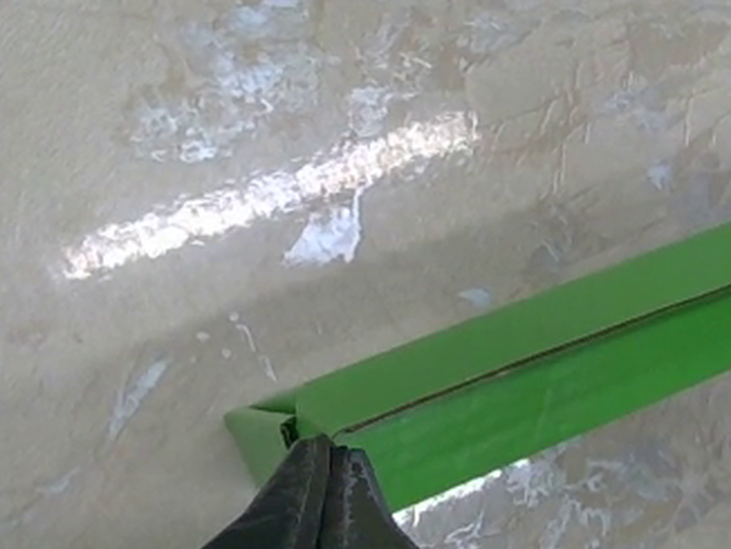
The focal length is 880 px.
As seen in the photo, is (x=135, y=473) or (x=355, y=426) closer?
(x=355, y=426)

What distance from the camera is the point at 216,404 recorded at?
23.8 cm

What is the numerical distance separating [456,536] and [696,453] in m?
0.085

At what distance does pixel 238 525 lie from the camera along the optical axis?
0.343ft

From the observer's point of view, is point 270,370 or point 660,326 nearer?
point 660,326

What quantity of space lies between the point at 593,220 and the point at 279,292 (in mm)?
102

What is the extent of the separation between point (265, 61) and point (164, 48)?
28 millimetres

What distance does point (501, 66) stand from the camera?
0.274 meters

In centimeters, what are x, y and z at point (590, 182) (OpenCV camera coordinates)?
(7.1, -2.9, 27.7)

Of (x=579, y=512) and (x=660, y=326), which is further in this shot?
(x=579, y=512)

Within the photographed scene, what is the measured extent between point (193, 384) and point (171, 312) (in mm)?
20

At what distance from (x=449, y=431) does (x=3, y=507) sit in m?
0.126

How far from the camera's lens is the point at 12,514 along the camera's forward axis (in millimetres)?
220

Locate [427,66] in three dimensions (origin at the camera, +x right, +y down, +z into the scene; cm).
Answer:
(1.9, -6.2, 26.7)

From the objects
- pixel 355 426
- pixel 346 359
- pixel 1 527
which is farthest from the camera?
pixel 346 359

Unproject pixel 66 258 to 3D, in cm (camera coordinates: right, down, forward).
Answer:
(-7.9, -0.4, 23.3)

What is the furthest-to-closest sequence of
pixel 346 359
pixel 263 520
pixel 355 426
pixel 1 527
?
pixel 346 359 → pixel 1 527 → pixel 355 426 → pixel 263 520

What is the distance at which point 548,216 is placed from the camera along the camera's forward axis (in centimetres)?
27.1

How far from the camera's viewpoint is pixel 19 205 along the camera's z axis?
231mm

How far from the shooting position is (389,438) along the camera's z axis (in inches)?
6.18

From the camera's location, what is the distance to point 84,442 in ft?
0.746

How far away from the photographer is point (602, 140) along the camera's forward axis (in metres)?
0.280

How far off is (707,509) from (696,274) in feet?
0.412
